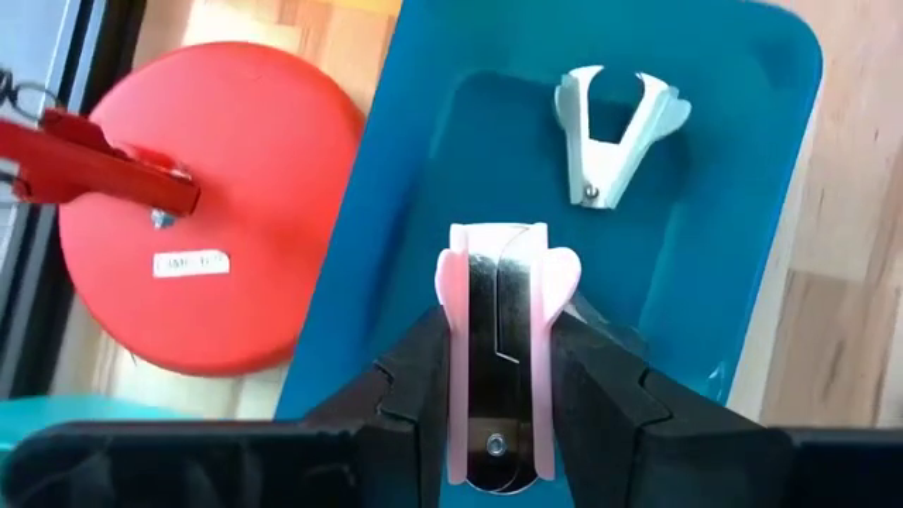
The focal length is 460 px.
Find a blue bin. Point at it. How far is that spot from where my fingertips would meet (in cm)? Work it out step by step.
Where the fingertips would meet: at (497, 338), depth ≈ 11.0 cm
Blue bin: at (466, 133), depth ≈ 20.5 cm
Ahead = object depth - fingertip depth = 20.5 - 11.0 = 9.5 cm
Right of the fingertips ≈ -0.5 cm
Down from the fingertips ≈ -7.5 cm
Straight-line distance = √(ahead² + right² + down²) = √(9.5² + (-0.5)² + (-7.5)²) = 12.1 cm
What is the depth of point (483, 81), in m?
0.205
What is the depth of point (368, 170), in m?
0.152
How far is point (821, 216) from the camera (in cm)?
19.0
